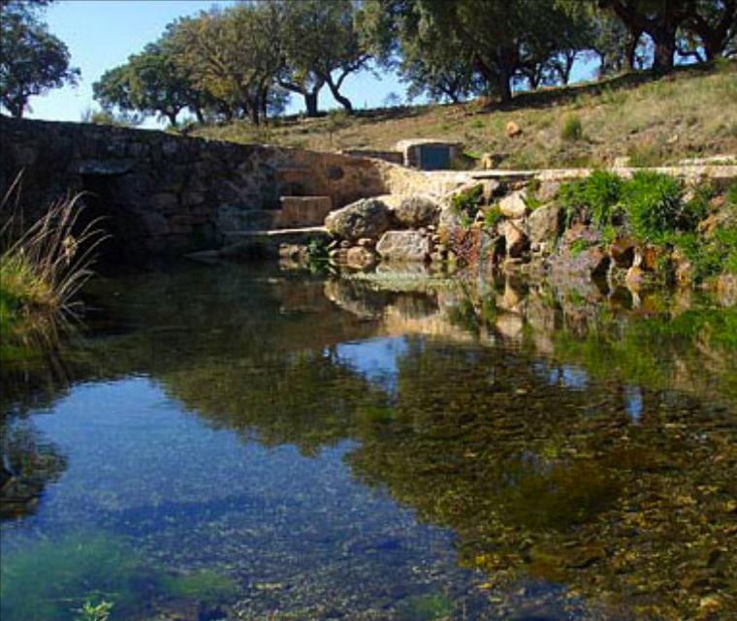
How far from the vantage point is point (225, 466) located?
4660 millimetres

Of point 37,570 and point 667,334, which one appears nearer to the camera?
point 37,570

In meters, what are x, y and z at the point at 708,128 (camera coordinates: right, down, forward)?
(6.54, -3.51, 17.94)

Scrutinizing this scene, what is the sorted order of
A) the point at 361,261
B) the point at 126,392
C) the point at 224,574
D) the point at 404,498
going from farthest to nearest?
the point at 361,261 > the point at 126,392 > the point at 404,498 > the point at 224,574

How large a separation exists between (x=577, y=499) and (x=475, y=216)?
36.7ft

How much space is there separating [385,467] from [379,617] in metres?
1.56

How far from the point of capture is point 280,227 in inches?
729

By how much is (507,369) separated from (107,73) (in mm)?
53830

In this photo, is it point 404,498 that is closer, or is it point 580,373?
point 404,498

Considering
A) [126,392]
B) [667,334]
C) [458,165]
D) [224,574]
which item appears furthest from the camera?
[458,165]

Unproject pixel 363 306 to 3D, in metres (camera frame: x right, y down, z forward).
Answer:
(-0.06, -0.04, 10.51)

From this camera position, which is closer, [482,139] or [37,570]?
[37,570]

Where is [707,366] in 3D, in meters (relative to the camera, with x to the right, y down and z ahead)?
(2.43, 0.40, 6.68)

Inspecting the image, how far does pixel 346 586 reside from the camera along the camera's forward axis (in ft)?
10.8

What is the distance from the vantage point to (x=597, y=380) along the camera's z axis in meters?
6.38

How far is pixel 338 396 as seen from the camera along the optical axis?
6078 mm

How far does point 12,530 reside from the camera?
377 centimetres

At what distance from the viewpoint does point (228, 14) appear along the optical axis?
38.3 meters

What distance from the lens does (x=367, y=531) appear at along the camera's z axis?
380 centimetres

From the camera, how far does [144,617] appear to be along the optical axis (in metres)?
3.07

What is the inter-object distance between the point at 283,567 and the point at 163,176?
16.1 m

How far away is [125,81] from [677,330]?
4977 cm

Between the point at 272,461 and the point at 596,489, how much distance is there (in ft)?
5.28
